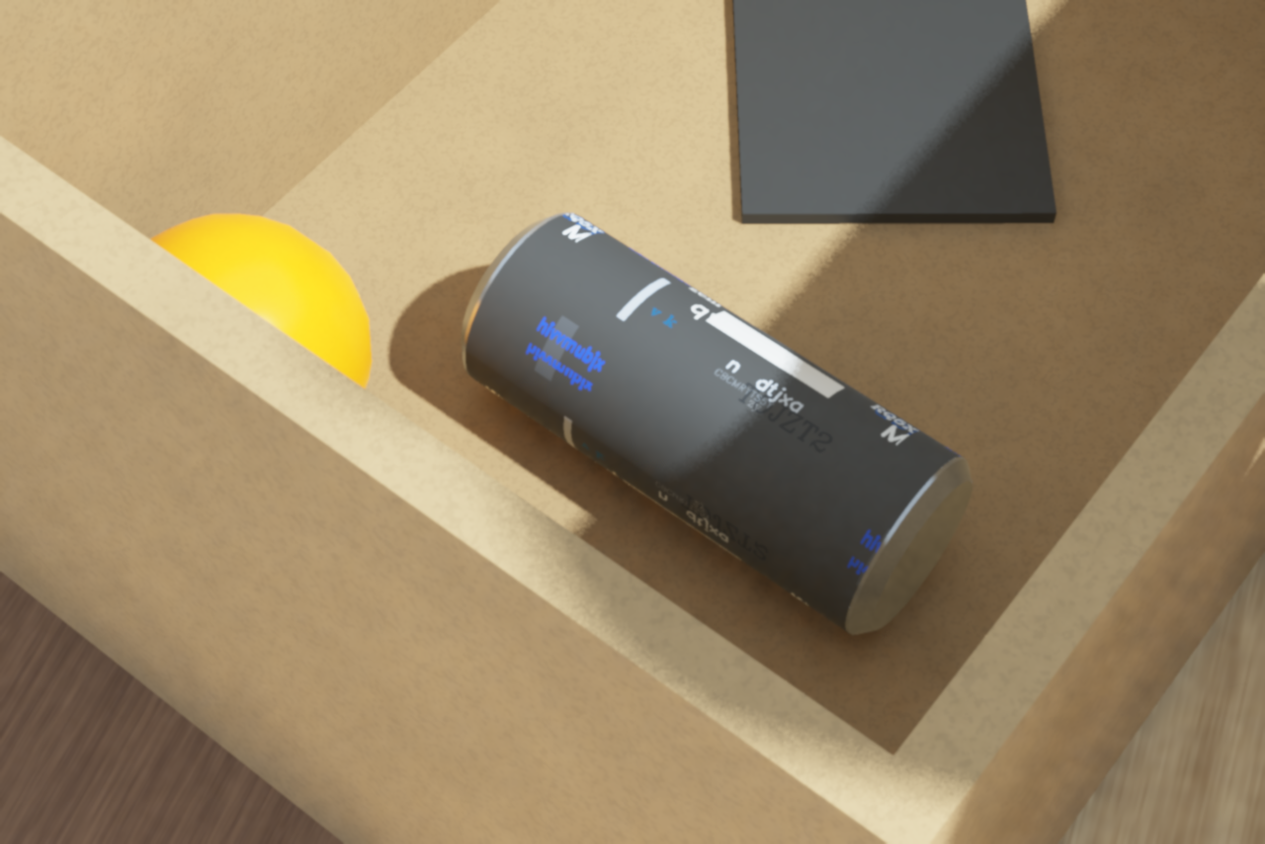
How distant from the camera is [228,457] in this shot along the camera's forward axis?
0.360 metres

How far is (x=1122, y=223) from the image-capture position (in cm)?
61.8

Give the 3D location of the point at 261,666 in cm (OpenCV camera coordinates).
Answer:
(-7.9, 5.2, 44.8)

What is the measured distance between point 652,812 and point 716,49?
1.177ft

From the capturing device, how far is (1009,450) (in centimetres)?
57.7

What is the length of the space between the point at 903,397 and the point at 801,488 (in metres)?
0.083

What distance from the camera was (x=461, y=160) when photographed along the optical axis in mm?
631

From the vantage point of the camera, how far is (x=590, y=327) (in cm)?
53.6

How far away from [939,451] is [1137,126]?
17.1cm

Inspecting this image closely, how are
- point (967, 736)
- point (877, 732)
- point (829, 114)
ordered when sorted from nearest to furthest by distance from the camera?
point (967, 736), point (877, 732), point (829, 114)

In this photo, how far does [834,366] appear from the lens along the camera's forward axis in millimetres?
591

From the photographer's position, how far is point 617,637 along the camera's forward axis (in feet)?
1.002

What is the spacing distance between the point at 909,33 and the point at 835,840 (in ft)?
1.310

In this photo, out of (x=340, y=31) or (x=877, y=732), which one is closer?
(x=877, y=732)

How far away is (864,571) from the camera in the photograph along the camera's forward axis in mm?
508

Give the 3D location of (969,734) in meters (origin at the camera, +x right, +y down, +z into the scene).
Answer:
(0.048, 0.044, 0.297)

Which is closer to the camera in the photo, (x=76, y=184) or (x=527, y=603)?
(x=527, y=603)

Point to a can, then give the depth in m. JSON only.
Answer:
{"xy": [716, 420], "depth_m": 0.522}
